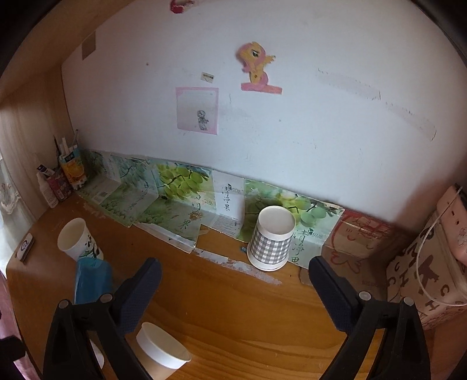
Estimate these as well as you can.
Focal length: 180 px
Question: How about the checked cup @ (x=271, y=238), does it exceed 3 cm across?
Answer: yes

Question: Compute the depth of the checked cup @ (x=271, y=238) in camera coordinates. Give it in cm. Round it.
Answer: 22

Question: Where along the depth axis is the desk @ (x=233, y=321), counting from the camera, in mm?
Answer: 211

